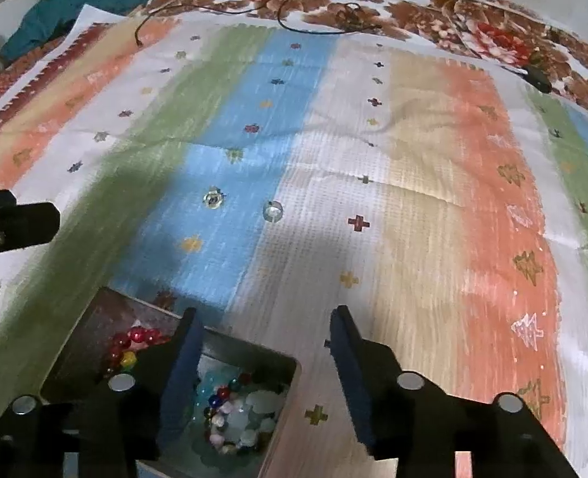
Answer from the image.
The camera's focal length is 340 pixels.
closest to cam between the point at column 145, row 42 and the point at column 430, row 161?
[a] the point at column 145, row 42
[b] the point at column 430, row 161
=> [b] the point at column 430, row 161
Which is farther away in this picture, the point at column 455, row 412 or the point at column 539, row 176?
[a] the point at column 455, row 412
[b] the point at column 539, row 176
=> [b] the point at column 539, row 176
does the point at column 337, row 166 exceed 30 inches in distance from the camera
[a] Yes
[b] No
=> [b] No
